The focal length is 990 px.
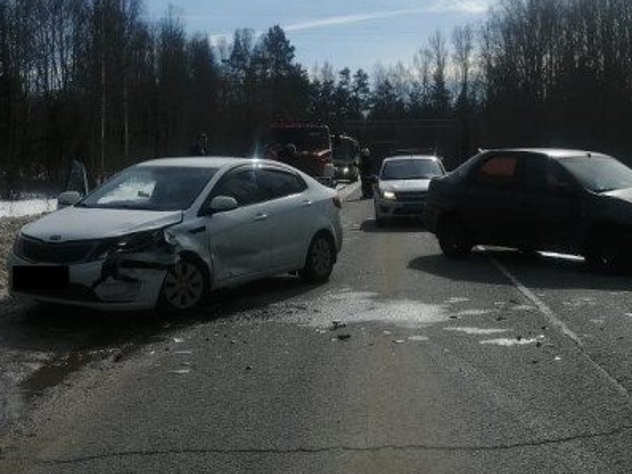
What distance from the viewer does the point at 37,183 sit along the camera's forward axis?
4567 centimetres

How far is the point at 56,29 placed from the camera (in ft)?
174

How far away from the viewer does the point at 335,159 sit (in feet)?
180

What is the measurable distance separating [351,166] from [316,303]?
4689 centimetres

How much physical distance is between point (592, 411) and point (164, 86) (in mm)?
66484

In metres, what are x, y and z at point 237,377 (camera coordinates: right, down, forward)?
(-0.60, 1.09, 7.67)

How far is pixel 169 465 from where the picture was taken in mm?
5444

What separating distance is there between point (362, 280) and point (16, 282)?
493cm

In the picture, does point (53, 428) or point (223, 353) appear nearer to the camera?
point (53, 428)

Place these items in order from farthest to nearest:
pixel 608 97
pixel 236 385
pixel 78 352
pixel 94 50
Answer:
1. pixel 608 97
2. pixel 94 50
3. pixel 78 352
4. pixel 236 385

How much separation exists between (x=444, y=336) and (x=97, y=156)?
119 ft

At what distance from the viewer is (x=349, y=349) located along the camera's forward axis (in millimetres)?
8727

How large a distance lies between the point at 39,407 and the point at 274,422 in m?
1.80

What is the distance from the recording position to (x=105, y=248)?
981 centimetres

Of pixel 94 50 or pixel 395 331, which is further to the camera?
pixel 94 50

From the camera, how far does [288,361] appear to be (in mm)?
8235

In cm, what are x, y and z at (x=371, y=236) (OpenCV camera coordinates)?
(118, -2, 2104)

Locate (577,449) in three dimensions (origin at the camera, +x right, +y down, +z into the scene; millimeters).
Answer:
(1474, 1200, 5514)

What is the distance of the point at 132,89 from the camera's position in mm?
54063

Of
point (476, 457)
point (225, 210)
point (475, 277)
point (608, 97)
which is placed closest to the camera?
point (476, 457)

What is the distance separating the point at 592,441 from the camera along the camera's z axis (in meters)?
5.66

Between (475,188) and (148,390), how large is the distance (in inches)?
369
